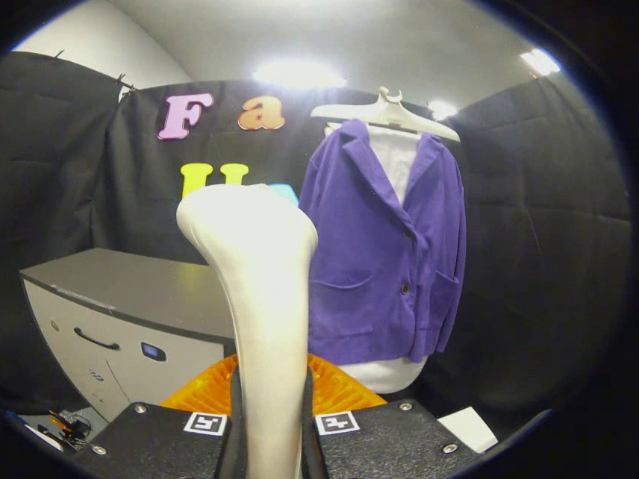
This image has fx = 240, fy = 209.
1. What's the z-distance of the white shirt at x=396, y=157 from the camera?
roughly 440mm
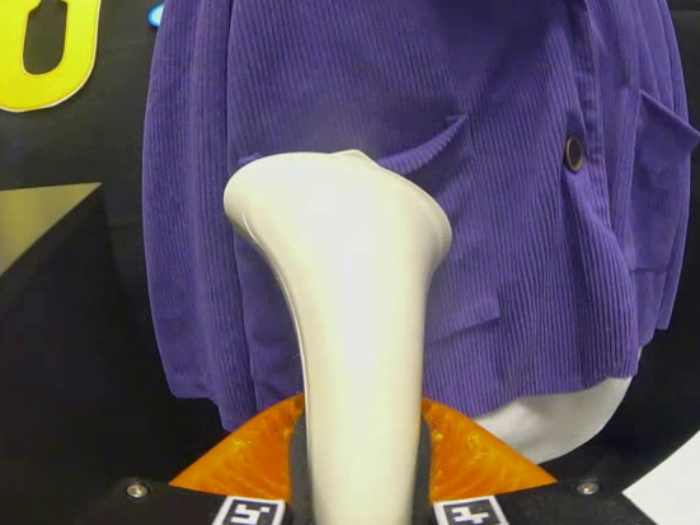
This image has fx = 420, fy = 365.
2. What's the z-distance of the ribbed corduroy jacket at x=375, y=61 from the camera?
roughly 182mm
